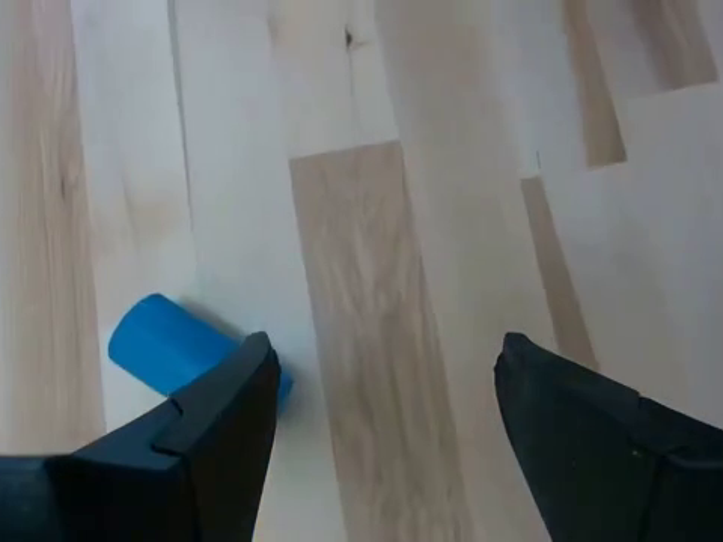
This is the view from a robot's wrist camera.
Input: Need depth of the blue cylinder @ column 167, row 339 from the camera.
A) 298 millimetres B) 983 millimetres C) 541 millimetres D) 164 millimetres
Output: D
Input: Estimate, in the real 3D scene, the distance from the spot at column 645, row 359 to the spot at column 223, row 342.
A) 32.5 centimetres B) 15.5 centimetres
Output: B
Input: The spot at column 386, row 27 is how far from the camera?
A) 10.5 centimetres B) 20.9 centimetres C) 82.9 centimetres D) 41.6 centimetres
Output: B
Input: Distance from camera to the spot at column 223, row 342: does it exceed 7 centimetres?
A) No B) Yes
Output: B
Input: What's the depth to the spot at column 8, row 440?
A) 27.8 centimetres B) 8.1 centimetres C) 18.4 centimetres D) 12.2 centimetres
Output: C
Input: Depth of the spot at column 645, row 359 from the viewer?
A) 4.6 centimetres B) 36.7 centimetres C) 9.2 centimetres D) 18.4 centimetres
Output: D
